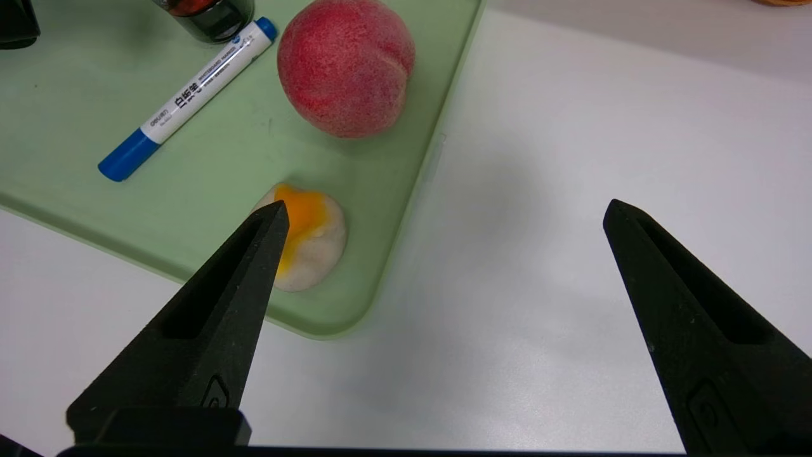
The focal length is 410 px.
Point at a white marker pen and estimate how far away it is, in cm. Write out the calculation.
Pixel: (255, 37)
Endpoints: (106, 176), (271, 23)
Span in the image = √((271 − 106)² + (176 − 23)²) = 225 px
True span ≈ 14.5 cm
Depth = focal length × true span / span in the image = 410 × 14.5 / 225 = 26.4 cm
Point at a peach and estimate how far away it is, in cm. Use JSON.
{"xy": [345, 58], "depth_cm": 18.8}
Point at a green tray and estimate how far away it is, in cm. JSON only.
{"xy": [111, 59], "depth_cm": 28.8}
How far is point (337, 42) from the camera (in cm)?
18.7
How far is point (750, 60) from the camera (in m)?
0.233
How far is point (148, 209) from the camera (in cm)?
27.2
